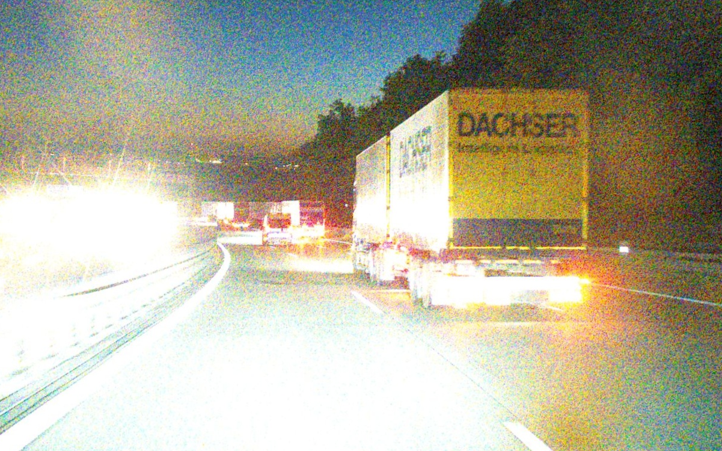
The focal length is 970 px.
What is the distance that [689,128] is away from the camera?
41042mm

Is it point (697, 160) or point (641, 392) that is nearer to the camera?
point (641, 392)

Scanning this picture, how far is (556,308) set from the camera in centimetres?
1760

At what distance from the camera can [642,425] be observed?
7923mm

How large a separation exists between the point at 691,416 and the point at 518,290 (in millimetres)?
10288

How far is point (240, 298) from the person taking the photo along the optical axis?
75.7ft

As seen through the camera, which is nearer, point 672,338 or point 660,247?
point 672,338

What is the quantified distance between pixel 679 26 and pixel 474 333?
4852cm

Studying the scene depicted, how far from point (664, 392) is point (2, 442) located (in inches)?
241

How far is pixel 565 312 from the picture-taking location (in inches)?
751

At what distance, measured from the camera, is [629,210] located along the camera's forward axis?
46684mm

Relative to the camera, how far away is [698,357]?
12.3m

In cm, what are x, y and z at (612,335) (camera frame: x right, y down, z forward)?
(381, 159, 1490)

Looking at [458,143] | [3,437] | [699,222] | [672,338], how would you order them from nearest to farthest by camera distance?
[3,437] < [672,338] < [458,143] < [699,222]

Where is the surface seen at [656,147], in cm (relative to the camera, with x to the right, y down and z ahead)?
(1327, -333, 4432)

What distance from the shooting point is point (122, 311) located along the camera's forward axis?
1672 centimetres

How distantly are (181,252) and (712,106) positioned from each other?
79.4ft

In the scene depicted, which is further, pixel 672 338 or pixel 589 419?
pixel 672 338

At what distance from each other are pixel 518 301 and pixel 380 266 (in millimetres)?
12631

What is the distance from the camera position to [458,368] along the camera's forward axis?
11191 mm

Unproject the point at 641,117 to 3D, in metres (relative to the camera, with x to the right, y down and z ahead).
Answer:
(13.10, -4.81, 46.05)

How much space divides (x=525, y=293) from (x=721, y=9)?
34.8 metres

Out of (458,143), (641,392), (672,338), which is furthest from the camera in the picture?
(458,143)
